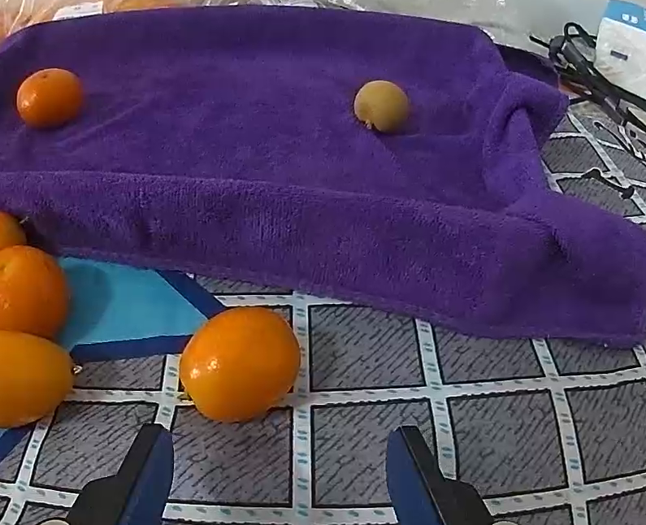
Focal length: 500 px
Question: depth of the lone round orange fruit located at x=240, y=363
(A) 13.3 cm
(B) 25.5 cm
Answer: A

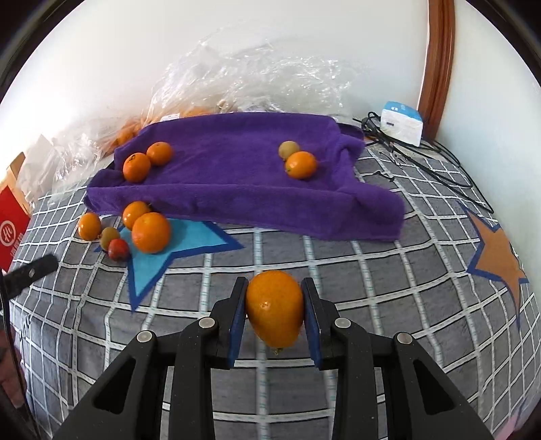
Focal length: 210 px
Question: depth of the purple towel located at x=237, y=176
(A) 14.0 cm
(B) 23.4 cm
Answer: B

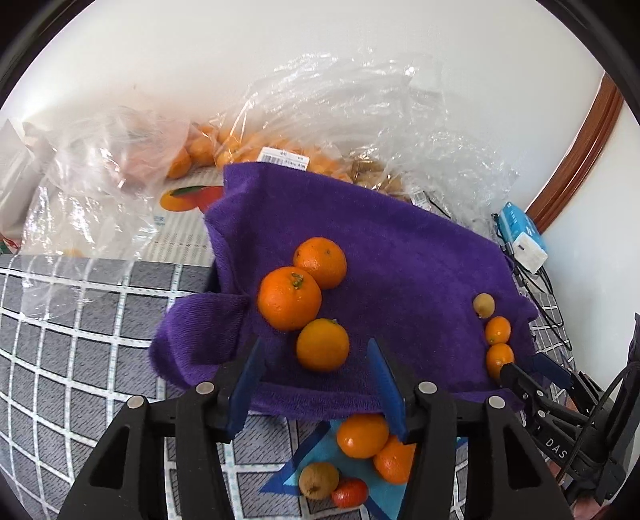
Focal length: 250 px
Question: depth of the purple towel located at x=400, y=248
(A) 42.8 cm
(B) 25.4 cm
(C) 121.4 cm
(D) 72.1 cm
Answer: B

